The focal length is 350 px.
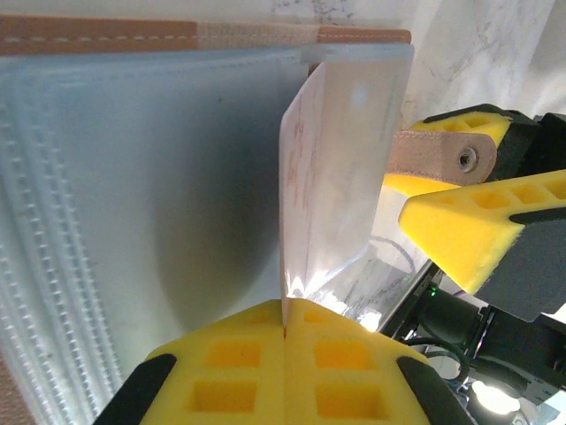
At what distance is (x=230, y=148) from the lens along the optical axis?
0.085m

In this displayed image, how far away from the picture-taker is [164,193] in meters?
0.076

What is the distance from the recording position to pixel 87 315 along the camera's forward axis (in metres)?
0.073

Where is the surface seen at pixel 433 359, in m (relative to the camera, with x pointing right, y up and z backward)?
(0.173, -0.168, -0.391)

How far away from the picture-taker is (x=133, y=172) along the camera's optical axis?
0.068 metres

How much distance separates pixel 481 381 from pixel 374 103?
14.27 inches

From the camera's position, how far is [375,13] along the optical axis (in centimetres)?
11.8

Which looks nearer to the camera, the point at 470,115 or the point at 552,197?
the point at 552,197

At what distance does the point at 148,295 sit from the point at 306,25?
0.268ft

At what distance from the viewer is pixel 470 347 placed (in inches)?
14.17

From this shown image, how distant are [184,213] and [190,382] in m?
0.038

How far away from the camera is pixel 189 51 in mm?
69

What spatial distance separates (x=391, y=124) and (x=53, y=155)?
0.393 feet

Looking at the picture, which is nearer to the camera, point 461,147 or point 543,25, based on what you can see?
point 461,147

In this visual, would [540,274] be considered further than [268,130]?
Yes

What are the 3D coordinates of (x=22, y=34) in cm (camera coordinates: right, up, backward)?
(-3.7, 2.5, -4.8)

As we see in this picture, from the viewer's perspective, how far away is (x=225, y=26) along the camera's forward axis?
2.91 inches

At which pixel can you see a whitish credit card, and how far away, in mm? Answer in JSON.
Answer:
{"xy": [340, 177], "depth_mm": 122}
